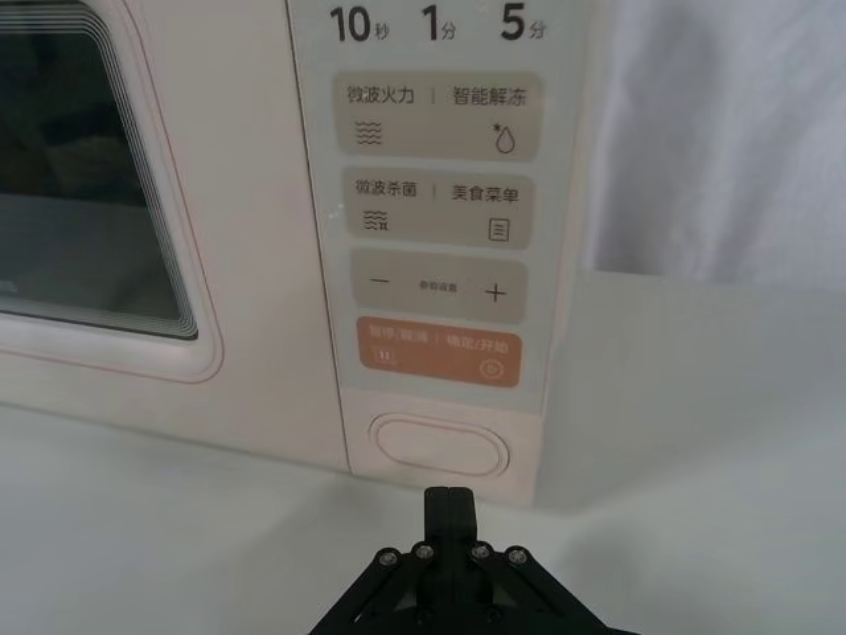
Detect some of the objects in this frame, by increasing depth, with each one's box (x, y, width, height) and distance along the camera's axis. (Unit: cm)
white microwave oven: [0, 0, 601, 501], 17.0 cm
white curtain: [583, 0, 263, 290], 42.5 cm

